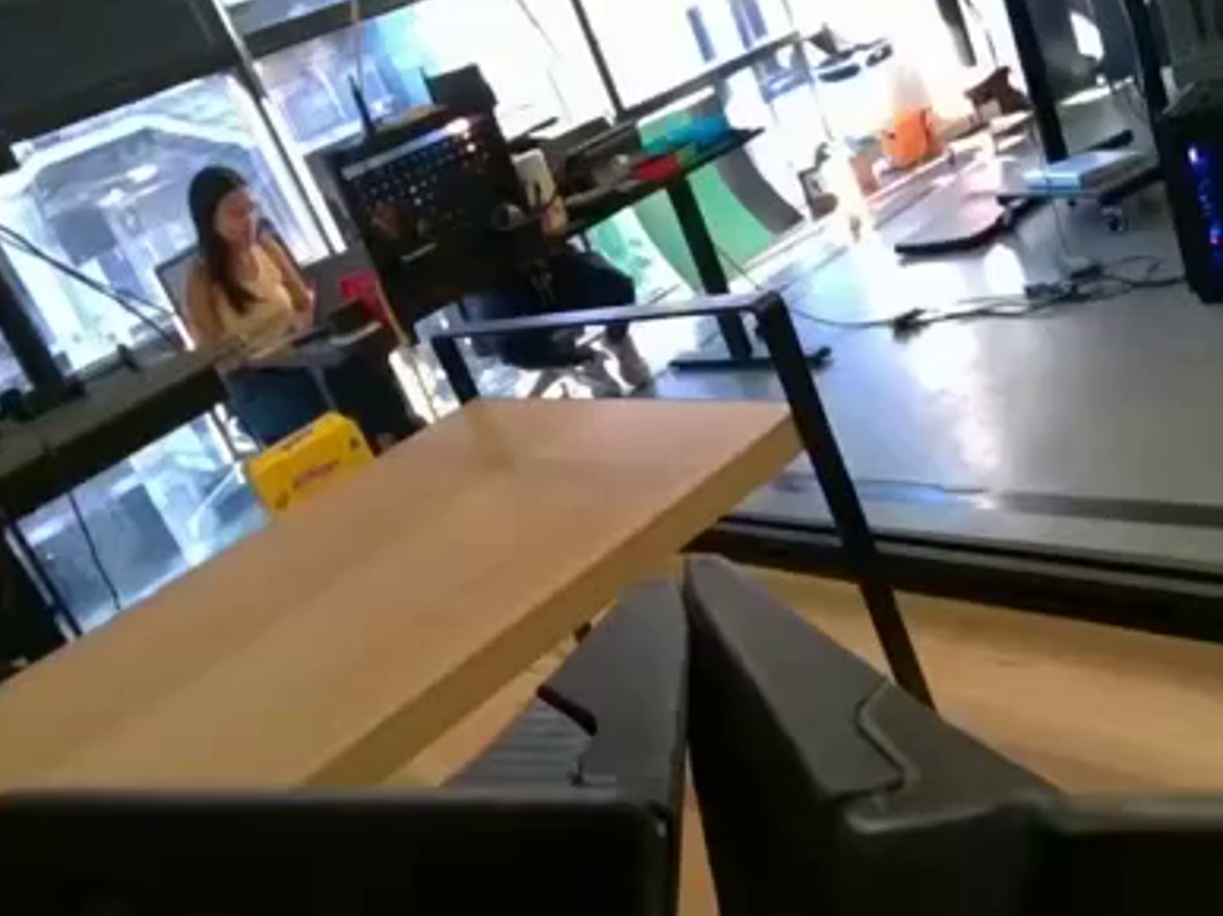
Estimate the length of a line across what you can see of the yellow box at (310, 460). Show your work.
Real span ≈ 7.5 cm
Opposite edges: (256, 493), (359, 432)
Span in the image = √((359 - 256)² + (493 - 432)²) = 120 px
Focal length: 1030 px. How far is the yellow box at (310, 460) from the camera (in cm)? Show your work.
Distance = focal length × real span / span in the image = 1030 × 7.5 / 120 = 64.4 cm
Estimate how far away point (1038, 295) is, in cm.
244.8
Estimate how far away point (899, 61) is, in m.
3.603
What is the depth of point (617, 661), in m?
0.077
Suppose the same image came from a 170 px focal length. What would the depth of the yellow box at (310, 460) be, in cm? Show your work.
Distance = focal length × real span / span in the image = 170 × 7.5 / 120 = 10.6 cm
